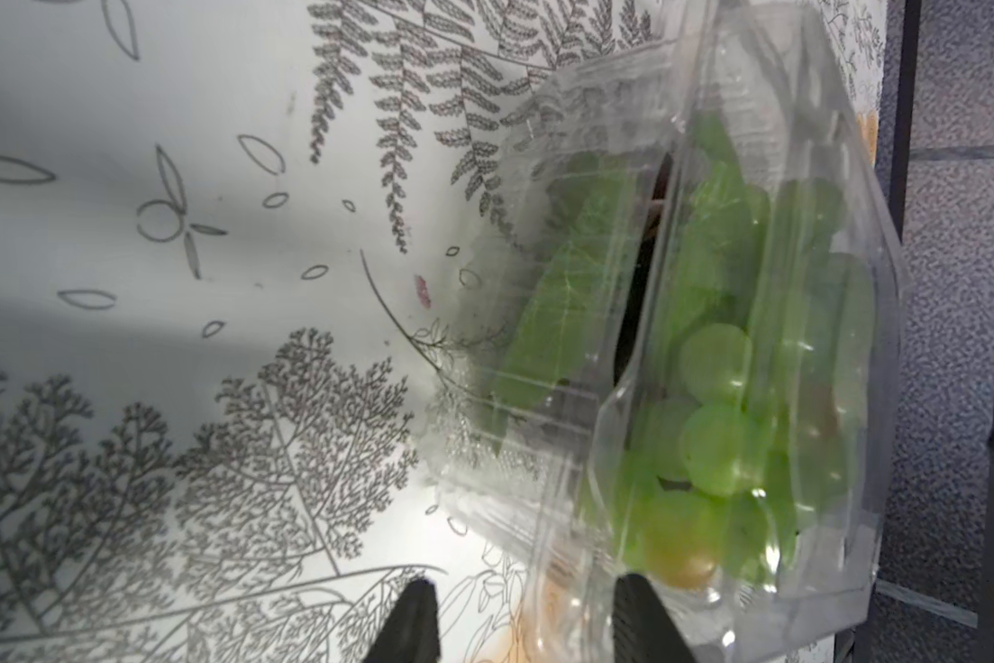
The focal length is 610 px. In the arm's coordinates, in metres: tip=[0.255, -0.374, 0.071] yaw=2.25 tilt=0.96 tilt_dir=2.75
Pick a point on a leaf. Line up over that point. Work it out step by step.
Leaf: pixel (122, 25)
Where the gripper would land: (327, 505)
Error right in the image: about -0.036 m
Error up in the image: about 0.084 m
Image right, in the arm's axes = (cos(yaw), sin(yaw)) = (cos(2.25), sin(2.25)) = (-0.628, 0.778)
Image up, in the arm's axes = (-sin(yaw), cos(yaw)) = (-0.778, -0.628)
Move = error right * image right + error up * image up = -0.036 * (-0.628, 0.778) + 0.084 * (-0.778, -0.628) = (-0.043, -0.081) m
Goal = tip + move = (0.255, -0.374) + (-0.043, -0.081) = (0.212, -0.455) m
Length of the move = sqrt((-0.043)^2 + (-0.081)^2) = 0.092 m
Lined up before moving (within 0.02 m)? 0.092 >= 0.02, so no
